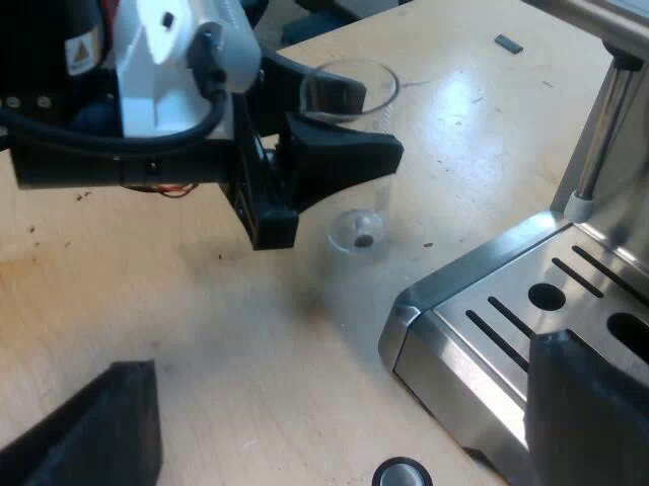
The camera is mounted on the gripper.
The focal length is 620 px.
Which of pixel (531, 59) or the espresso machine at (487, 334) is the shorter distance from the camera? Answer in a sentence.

From the camera's viewpoint, the closer of pixel (531, 59) and the espresso machine at (487, 334) is the espresso machine at (487, 334).

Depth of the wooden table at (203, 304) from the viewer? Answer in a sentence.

The wooden table at (203, 304) appears at a camera distance of 41.0 cm.

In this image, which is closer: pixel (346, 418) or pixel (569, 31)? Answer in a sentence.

Pixel (346, 418) and pixel (569, 31) differ in depth, and the closer of them is pixel (346, 418).

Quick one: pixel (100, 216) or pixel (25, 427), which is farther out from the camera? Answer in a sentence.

Between pixel (25, 427) and pixel (100, 216), the greater distance from the camera belongs to pixel (100, 216).

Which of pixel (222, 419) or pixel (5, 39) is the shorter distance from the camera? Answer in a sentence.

Of pixel (222, 419) and pixel (5, 39), the lower depth value goes to pixel (5, 39).

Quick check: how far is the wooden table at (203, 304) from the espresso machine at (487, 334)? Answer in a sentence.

The Euclidean distance from the wooden table at (203, 304) to the espresso machine at (487, 334) measures 18.9 cm.

